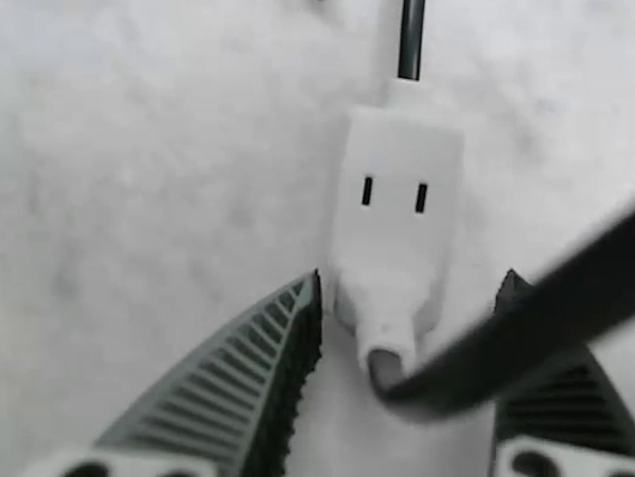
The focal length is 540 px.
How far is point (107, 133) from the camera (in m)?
0.127
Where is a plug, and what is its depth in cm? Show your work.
Pixel: (401, 176)
Opposite edges: (372, 350), (416, 82)
Apparent size = √((416 - 372)² + (350 - 82)²) = 272 px
Physical size ≈ 5.6 cm
Depth = focal length × physical size / apparent size = 540 × 5.6 / 272 = 11.1 cm
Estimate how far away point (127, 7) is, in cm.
12.1
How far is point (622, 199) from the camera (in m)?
0.123
